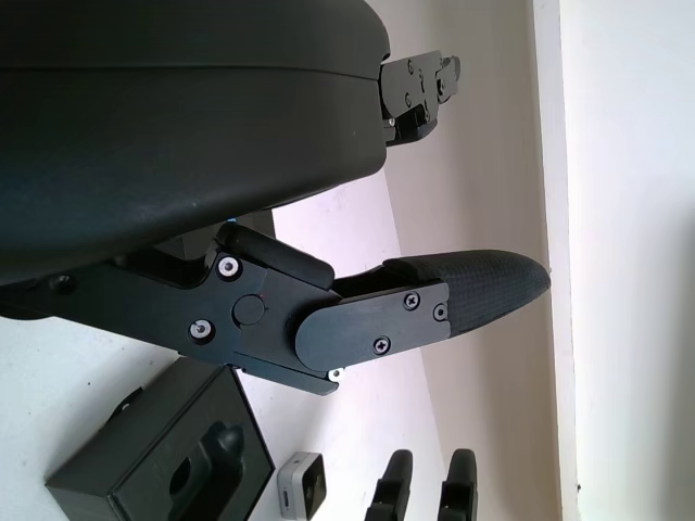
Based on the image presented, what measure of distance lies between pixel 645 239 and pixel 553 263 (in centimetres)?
10.8

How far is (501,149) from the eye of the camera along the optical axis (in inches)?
18.02

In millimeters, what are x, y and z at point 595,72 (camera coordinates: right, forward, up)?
(242, 410, 179)

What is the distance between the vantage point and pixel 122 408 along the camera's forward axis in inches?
7.00

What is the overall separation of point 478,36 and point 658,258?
303 millimetres

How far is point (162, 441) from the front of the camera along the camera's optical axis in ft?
0.51

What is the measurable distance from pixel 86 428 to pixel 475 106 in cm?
44.1

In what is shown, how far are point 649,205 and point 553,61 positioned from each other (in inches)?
7.41

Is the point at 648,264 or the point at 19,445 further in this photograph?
the point at 648,264

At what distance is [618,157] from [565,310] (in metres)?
0.17

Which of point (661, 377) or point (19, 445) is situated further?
point (661, 377)

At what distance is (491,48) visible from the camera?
42.5 centimetres

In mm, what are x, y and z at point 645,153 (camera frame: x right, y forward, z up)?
(300, 424, 103)

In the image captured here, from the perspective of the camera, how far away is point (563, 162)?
0.41m

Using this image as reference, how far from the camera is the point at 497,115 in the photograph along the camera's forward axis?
0.45 meters

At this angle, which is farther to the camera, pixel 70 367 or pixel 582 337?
pixel 582 337

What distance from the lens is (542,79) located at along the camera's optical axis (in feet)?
1.26

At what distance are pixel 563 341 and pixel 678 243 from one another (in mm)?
156

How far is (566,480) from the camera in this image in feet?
1.69

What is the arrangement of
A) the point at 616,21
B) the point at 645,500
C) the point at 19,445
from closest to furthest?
the point at 19,445
the point at 616,21
the point at 645,500

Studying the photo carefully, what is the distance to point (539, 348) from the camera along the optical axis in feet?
1.71

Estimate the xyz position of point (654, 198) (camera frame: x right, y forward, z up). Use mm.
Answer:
(317, 435, 60)

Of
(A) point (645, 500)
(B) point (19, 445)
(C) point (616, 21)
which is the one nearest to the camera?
(B) point (19, 445)
